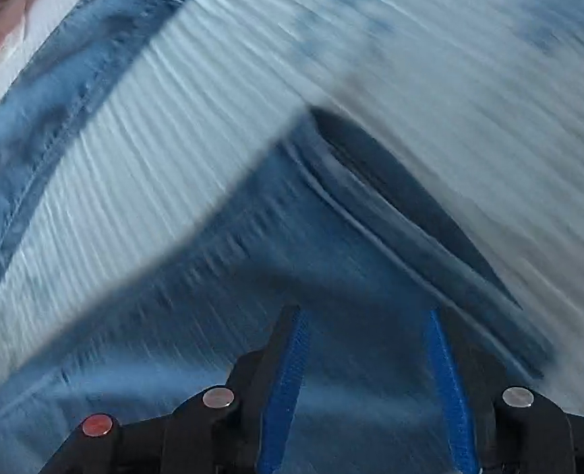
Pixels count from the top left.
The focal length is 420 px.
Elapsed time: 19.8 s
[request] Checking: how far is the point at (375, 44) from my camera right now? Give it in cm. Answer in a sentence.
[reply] The depth is 18.1 centimeters.
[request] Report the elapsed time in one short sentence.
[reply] The elapsed time is 19.8 s.
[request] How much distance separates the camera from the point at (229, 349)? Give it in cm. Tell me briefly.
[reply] Approximately 18.1 centimeters.
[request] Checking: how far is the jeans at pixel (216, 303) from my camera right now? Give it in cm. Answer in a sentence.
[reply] I'd say 18.9 centimeters.
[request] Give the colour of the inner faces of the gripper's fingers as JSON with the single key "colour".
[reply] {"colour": "blue"}
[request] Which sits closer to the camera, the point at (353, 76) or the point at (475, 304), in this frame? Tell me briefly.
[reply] The point at (475, 304).
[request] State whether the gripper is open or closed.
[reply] The gripper is open.
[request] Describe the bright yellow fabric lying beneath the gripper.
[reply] The fabric beneath the gripper is blue, not bright yellow.
